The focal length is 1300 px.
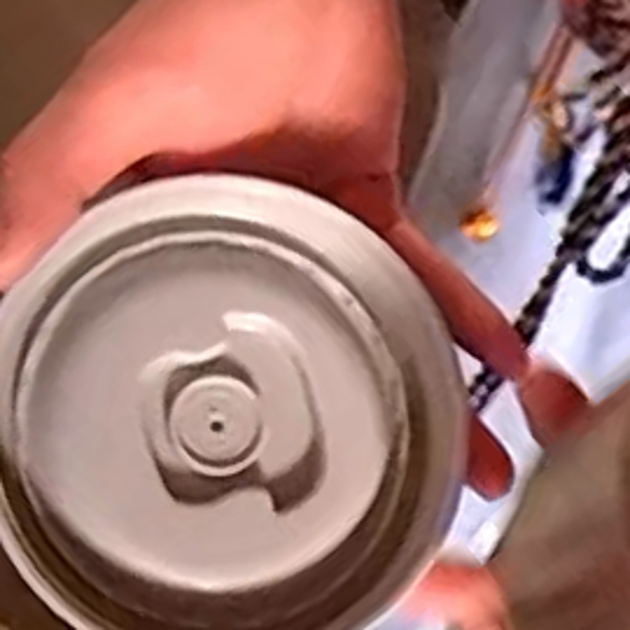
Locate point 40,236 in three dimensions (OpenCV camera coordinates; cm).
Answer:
(-5.9, -1.7, 27.5)

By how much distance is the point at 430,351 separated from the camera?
0.31 metres

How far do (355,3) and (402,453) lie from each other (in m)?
0.11

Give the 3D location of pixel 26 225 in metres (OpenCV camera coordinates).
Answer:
(-0.061, -0.019, 0.274)

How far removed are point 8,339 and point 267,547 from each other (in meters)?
0.07

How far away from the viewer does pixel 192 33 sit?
0.29 metres

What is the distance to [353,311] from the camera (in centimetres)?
31.6

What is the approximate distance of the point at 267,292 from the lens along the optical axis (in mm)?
306

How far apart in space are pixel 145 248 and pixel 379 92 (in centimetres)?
7.8

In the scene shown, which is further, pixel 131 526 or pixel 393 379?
pixel 393 379

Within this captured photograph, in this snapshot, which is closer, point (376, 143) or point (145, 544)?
point (145, 544)

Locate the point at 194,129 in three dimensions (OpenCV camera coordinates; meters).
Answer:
(-0.028, -0.042, 0.297)

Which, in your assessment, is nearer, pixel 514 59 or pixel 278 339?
pixel 278 339

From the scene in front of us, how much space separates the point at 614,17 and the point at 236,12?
91mm

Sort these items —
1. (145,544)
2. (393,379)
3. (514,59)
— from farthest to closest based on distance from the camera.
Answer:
(514,59), (393,379), (145,544)

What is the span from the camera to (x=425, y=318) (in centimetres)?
30.8

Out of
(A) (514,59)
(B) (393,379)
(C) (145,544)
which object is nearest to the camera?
(C) (145,544)

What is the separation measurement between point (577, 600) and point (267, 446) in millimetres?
79

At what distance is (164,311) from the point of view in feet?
0.98

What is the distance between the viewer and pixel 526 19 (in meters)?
0.59

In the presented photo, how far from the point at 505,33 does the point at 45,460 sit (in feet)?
1.25

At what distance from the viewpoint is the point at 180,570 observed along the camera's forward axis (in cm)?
28.6

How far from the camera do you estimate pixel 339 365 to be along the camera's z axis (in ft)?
1.01
